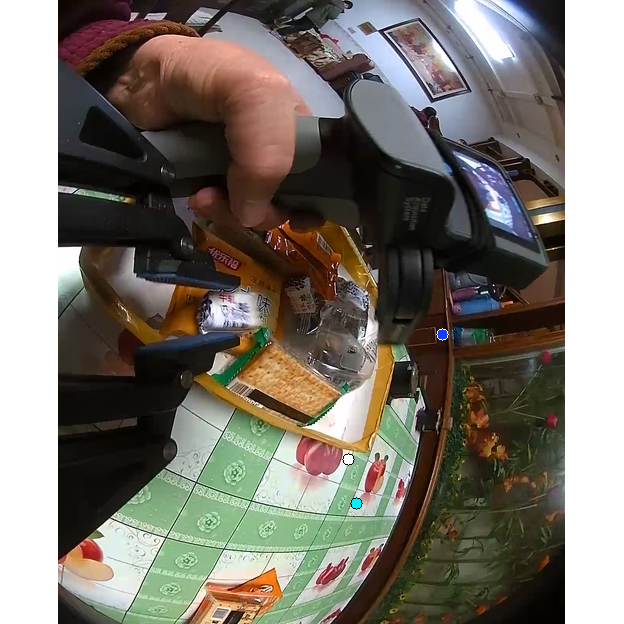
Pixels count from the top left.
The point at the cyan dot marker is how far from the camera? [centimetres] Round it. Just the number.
26
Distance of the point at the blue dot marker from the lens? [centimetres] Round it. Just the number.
124
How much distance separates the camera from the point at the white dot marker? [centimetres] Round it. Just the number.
26
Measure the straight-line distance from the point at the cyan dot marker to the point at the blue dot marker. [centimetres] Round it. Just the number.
127
